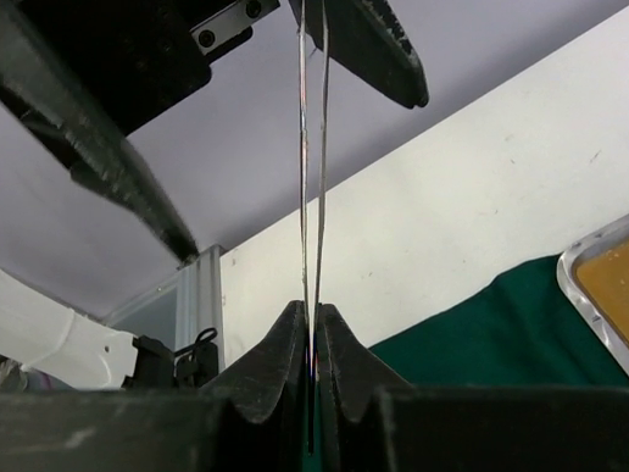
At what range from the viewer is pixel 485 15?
62.7 centimetres

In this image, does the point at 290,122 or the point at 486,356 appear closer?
the point at 486,356

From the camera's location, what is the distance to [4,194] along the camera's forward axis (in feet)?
2.241

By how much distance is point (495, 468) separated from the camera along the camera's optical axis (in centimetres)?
3.0

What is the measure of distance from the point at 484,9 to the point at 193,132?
0.420 metres

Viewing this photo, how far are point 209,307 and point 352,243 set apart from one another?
0.245m

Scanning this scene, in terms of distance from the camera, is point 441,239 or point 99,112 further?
point 441,239

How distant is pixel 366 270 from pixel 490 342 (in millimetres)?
186

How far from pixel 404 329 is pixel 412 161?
0.832 feet

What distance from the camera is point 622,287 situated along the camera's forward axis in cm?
41.3

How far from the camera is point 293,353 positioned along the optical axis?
0.099m

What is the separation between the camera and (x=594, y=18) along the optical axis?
654mm

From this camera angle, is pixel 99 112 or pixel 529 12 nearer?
pixel 99 112

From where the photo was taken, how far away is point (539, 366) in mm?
407

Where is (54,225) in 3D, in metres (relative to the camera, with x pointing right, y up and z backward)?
(-0.401, 0.017, -0.734)

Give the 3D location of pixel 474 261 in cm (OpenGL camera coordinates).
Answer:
(17.3, -2.8, -51.6)

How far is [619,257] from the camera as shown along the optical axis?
1.408 ft

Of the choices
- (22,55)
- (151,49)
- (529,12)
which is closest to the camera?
(22,55)

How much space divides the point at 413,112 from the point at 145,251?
48.5cm

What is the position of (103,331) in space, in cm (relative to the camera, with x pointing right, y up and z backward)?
(-21.6, -9.7, -48.6)

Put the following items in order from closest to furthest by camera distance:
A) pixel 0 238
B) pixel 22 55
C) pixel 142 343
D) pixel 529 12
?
1. pixel 22 55
2. pixel 142 343
3. pixel 529 12
4. pixel 0 238

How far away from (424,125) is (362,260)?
254 mm

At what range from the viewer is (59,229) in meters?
0.741
